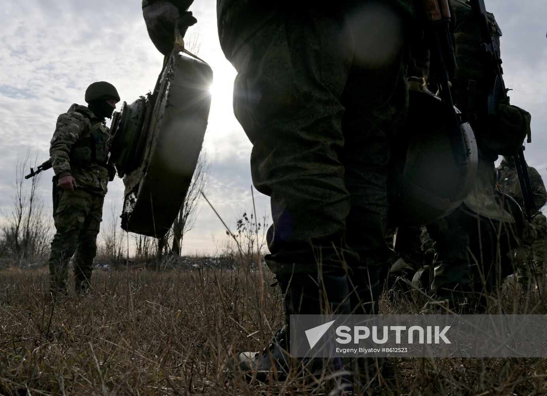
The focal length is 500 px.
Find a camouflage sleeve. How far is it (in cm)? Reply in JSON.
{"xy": [65, 141], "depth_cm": 354.9}
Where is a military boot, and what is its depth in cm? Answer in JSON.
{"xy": [366, 306], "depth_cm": 128.2}
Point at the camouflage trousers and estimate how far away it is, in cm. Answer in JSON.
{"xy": [322, 132], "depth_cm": 116.0}
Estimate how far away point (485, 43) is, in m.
2.381
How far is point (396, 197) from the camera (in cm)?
150.9
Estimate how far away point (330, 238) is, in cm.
111.2
